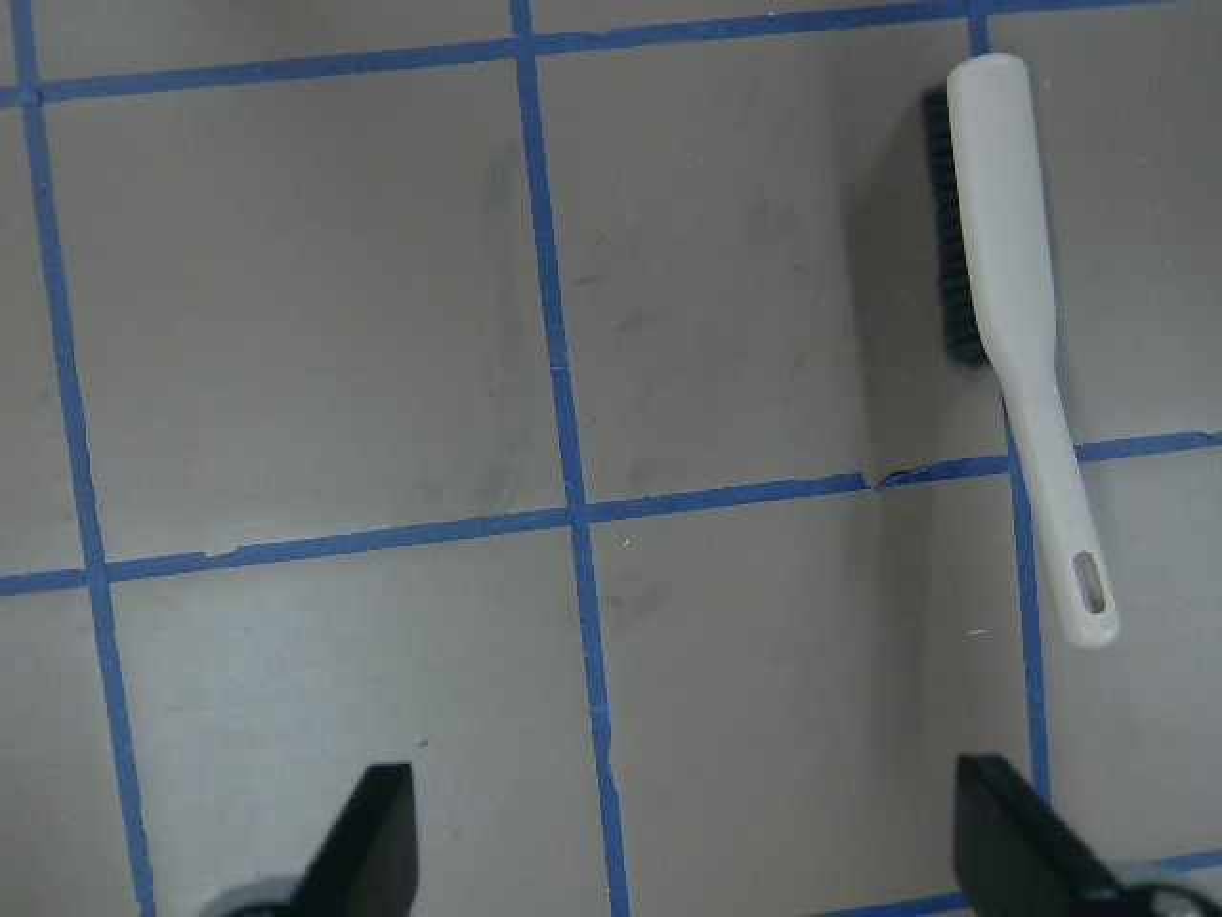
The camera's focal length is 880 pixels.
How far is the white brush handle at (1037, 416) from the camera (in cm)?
41.0
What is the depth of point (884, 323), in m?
0.470
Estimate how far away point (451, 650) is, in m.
0.464
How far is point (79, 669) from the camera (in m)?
0.451
